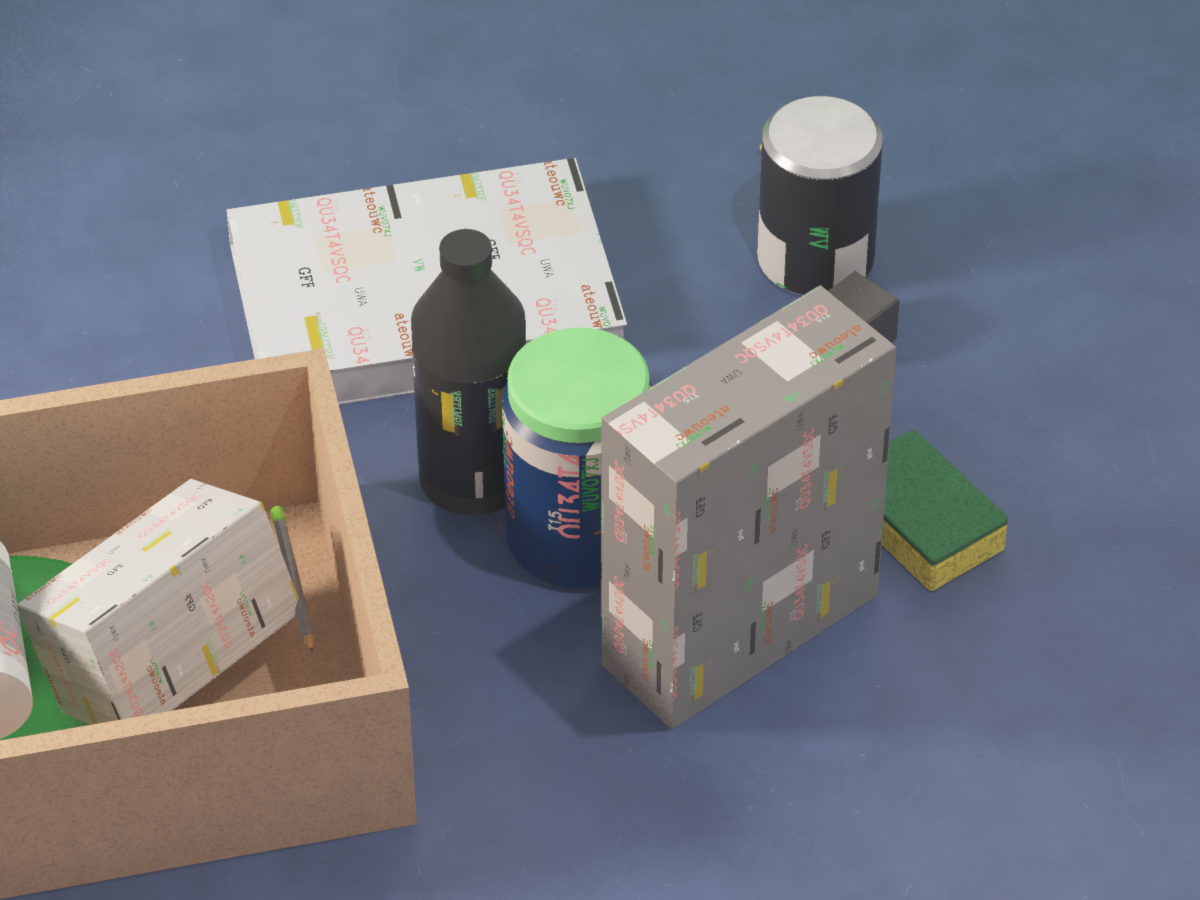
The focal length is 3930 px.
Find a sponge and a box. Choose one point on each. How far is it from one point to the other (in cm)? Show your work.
Sponge: at (936, 514), depth ≈ 230.8 cm
Box: at (161, 606), depth ≈ 216.6 cm
Difference across the image ≈ 44.2 cm
Depth difference = 230.8 - 216.6 = 14.2 cm
Straight-line distance = √(difference across the image² + depth difference²) = √(44.2² + 14.2²) = 46.4 cm
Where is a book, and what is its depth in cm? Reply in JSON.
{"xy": [388, 257], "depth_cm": 245.2}
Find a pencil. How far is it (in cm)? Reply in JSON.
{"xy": [294, 575], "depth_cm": 224.4}
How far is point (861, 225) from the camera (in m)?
2.434
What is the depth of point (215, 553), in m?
2.185
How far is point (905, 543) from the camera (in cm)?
230.3
